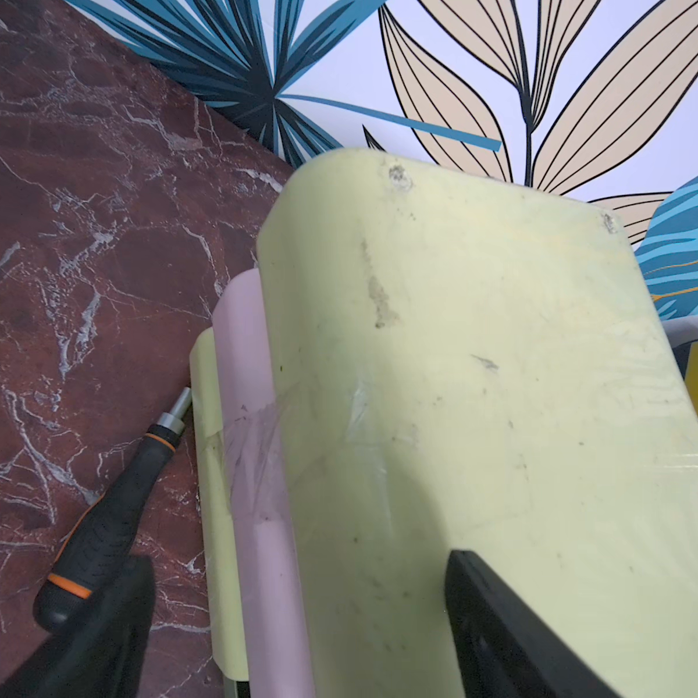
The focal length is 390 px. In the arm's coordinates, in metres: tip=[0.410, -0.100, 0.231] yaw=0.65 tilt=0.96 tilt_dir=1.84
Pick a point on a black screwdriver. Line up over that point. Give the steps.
Black screwdriver: pixel (103, 531)
Going straight down, the gripper lands at: (152, 539)
Error right in the picture ≈ -0.034 m
Error up in the picture ≈ 0.005 m
Picture right, in the arm's axes = (cos(yaw), sin(yaw)) = (cos(0.65), sin(0.65)) = (0.796, 0.605)
Picture up, in the arm's axes = (-sin(yaw), cos(yaw)) = (-0.605, 0.796)
Move = error right × picture right + error up × picture up = -0.034 × (0.796, 0.605) + 0.005 × (-0.605, 0.796) = (-0.030, -0.017) m
Goal = tip + move = (0.410, -0.100) + (-0.030, -0.017) = (0.380, -0.117) m
Length of the move = √((-0.030)² + (-0.017)²) = 0.034 m
Lined up before moving (within 0.02 m)? 0.034 ≥ 0.02, so no
